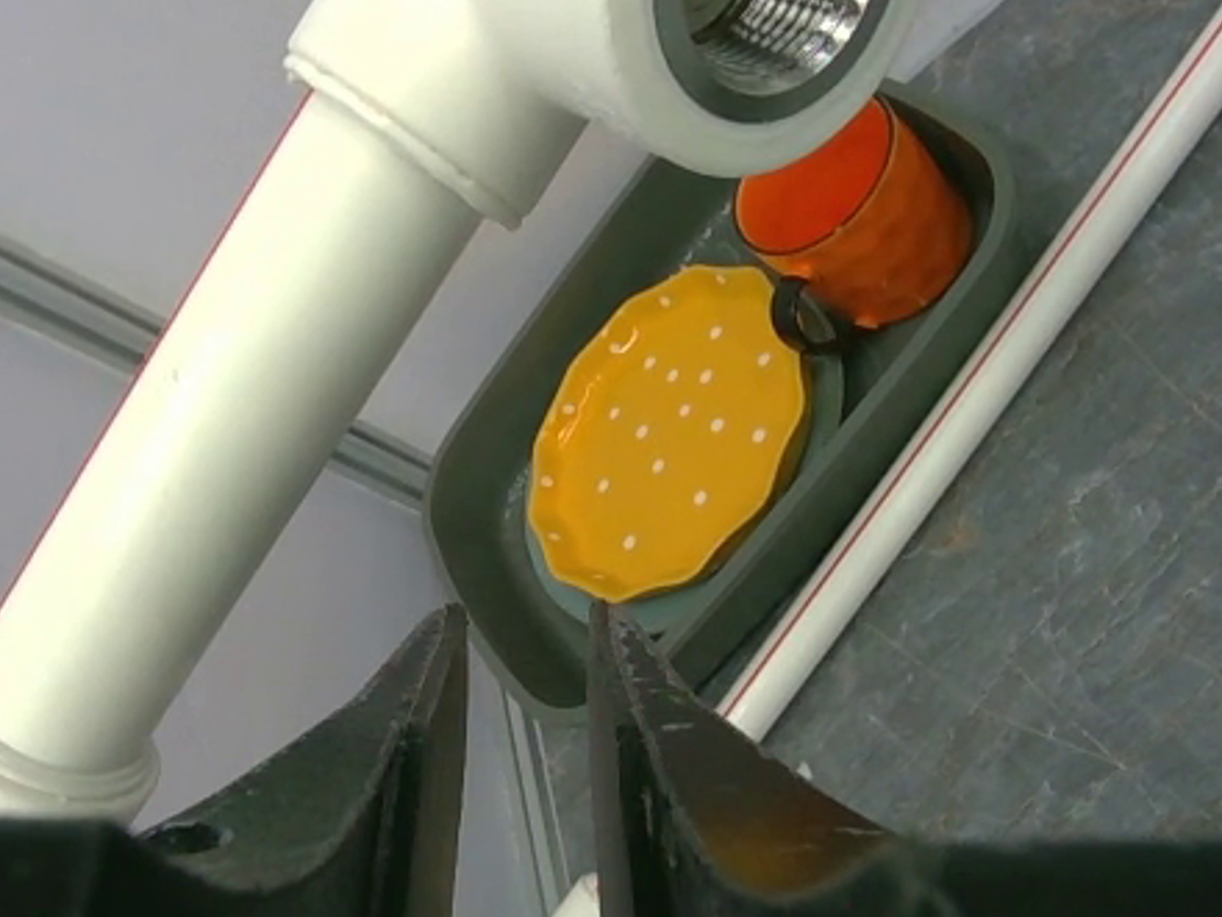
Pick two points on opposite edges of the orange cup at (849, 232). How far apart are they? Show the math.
Real span ≈ 8.1 cm
Edge pixels: (793, 274), (938, 166)
Span in the image = sqrt((938 - 793)^2 + (274 - 166)^2) = 181 px
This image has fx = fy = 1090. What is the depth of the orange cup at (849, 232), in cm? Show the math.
Depth = focal length * real span / span in the image = 1090 * 8.1 / 181 = 48.8 cm
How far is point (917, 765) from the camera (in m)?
0.454
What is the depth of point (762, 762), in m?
0.092
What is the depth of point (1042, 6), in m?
0.556
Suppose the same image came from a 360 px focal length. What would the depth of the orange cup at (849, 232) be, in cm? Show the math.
Depth = focal length * real span / span in the image = 360 * 8.1 / 181 = 16.1 cm
